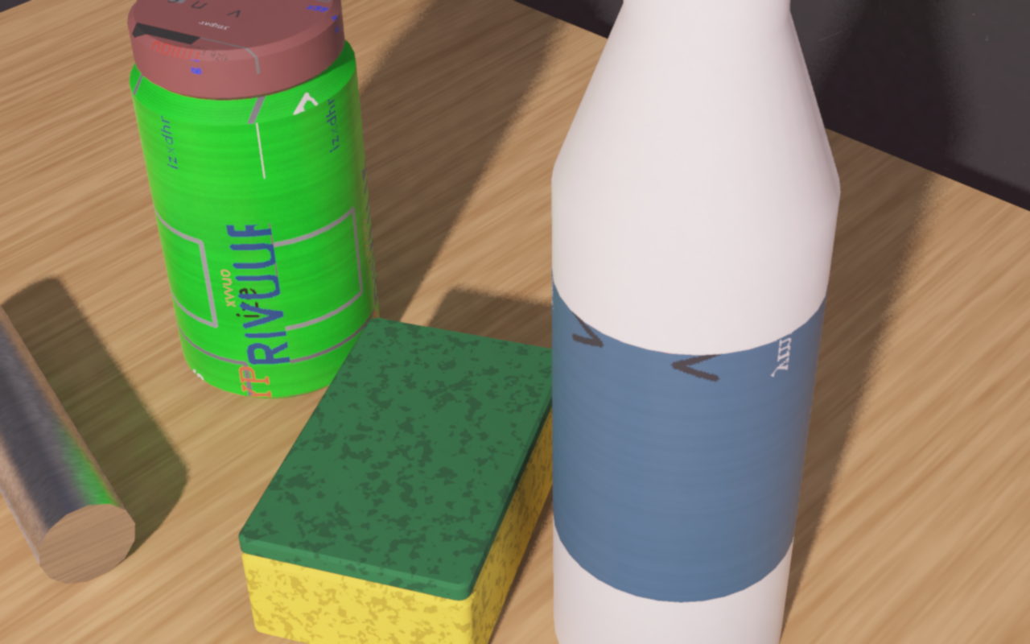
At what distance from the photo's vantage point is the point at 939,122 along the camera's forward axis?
2.103 feet

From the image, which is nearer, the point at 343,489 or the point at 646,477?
the point at 646,477

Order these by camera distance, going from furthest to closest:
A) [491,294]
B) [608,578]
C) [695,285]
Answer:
[491,294]
[608,578]
[695,285]

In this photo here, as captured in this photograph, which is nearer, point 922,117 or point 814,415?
point 814,415

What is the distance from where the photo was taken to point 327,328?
1.511 ft

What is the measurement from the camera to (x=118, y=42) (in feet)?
2.184

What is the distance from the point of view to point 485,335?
501 mm

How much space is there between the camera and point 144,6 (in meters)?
0.422

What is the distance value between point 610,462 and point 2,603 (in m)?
0.183

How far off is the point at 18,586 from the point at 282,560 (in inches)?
3.46

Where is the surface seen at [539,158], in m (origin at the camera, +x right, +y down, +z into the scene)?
(0.009, -0.062, 0.585)

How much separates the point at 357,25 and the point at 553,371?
1.192ft

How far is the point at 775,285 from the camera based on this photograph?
0.997 feet

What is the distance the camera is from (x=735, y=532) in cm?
34.5

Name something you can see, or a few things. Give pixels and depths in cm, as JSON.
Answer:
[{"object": "sponge", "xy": [405, 493], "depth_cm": 39.2}]

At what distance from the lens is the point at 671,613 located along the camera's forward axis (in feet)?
1.180

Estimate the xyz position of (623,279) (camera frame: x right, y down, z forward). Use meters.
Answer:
(0.022, -0.008, 0.305)

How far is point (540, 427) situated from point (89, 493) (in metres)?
0.122
